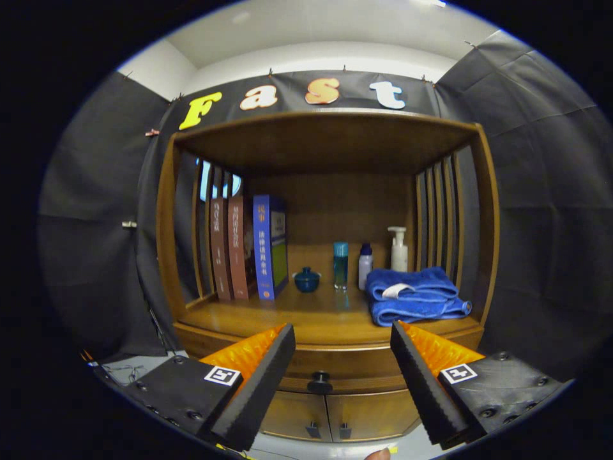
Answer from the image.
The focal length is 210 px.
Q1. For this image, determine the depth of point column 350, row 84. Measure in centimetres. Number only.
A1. 91.4

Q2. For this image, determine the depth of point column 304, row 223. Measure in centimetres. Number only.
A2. 60.7

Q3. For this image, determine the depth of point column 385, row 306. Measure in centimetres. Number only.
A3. 28.9

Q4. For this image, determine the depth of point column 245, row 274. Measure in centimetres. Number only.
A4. 45.4

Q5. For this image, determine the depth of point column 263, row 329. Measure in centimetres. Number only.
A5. 30.3

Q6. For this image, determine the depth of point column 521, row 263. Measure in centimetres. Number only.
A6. 45.3

